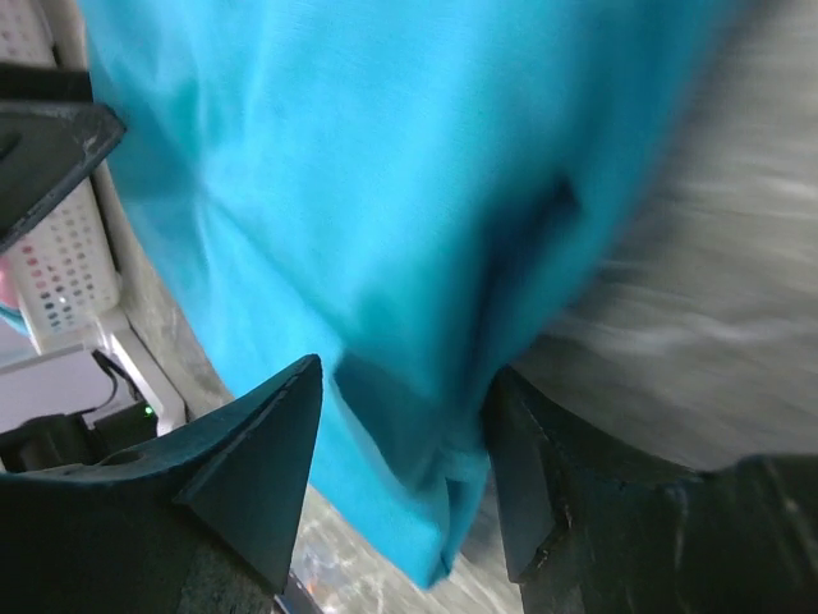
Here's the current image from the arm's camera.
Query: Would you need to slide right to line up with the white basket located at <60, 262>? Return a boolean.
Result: false
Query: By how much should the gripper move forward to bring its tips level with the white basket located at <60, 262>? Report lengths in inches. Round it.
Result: 9 in
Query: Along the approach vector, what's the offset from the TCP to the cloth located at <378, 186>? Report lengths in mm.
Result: 14 mm
